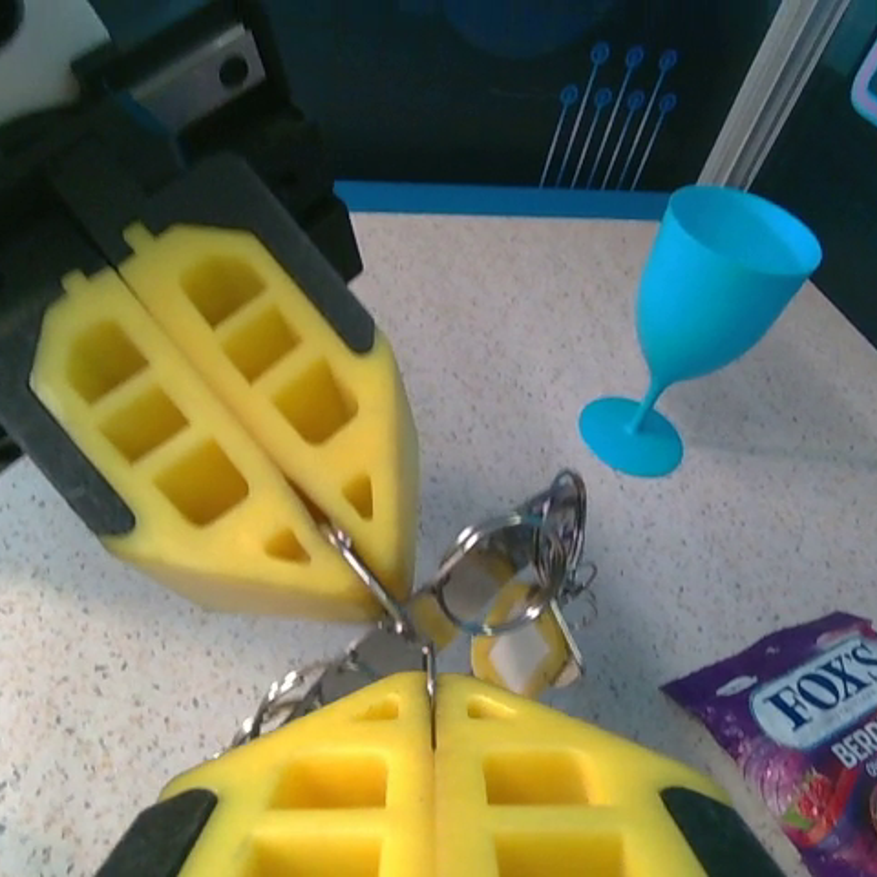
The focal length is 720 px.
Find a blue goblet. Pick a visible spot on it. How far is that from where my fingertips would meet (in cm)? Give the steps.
Where the fingertips would meet: at (435, 711), depth: about 9.3 cm
Blue goblet: at (709, 316), depth: about 37.4 cm
Forward = object depth - fingertip depth = 37.4 - 9.3 = 28.1 cm
Right of the fingertips: about 14.8 cm
Down from the fingertips: about -10.2 cm
Distance = sqrt(forward^2 + right^2 + down^2) = sqrt(28.1^2 + 14.8^2 + (-10.2)^2) = 33.4 cm
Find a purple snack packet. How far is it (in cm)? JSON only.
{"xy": [846, 728], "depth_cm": 34.3}
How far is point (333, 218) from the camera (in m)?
0.16
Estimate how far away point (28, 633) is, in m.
0.33
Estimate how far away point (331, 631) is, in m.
0.36
